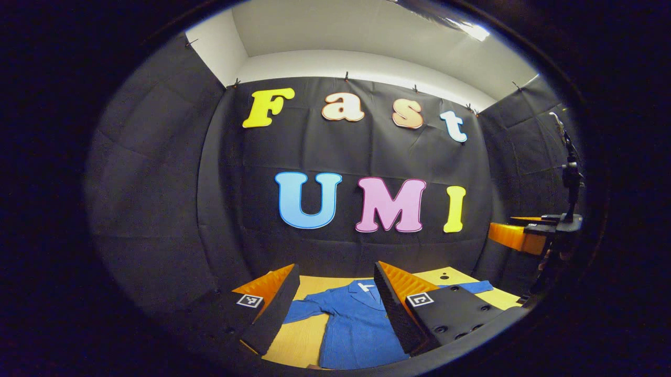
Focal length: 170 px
Query: I want to know how far the point at 293,198 is from the camera. In cm, please.
Result: I'd estimate 81.0 centimetres.
Query: distance from camera to the point at 215,100? In cm, please.
Result: Looks like 70.9 centimetres.
Query: From this vantage point, how far off is the point at 280,167? In cm, please.
Result: The point at 280,167 sits about 80.2 centimetres away.
Query: Distance from the point at 314,225 to the point at 369,150? In cm, please.
Result: 51.7 centimetres
Query: Estimate the camera's range to the point at 314,225. In cm, please.
Result: Around 82.0 centimetres.
Query: Checking: how far is the point at 293,198 from the point at 215,100? In cm, please.
Result: 92.3 centimetres or so.
Query: At what distance from the camera does the point at 325,244 appear? In cm, please.
Result: Somewhere near 82.8 centimetres.
Query: How far apart are the point at 280,167 and the point at 222,202 in real space, point to point? In cm, please.
Result: Roughly 40.9 centimetres.
